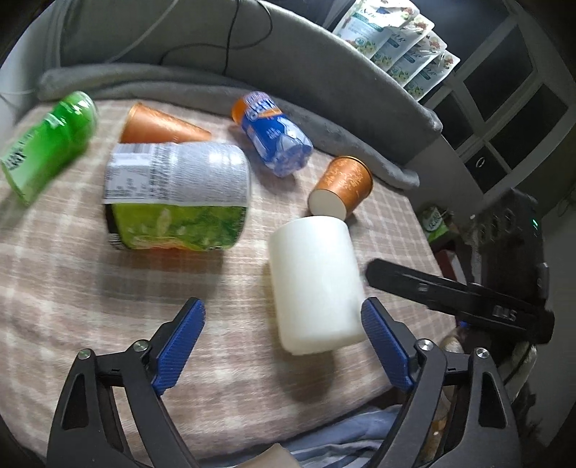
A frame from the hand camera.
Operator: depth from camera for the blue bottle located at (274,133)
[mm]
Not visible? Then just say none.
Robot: 239
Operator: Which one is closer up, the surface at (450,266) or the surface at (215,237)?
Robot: surface at (215,237)
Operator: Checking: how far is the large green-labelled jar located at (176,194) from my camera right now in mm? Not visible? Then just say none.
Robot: 118
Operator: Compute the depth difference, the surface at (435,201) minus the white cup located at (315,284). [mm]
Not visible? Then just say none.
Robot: 513
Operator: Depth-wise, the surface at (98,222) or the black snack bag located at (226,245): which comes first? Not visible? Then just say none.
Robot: none
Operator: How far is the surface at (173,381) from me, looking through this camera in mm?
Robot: 68
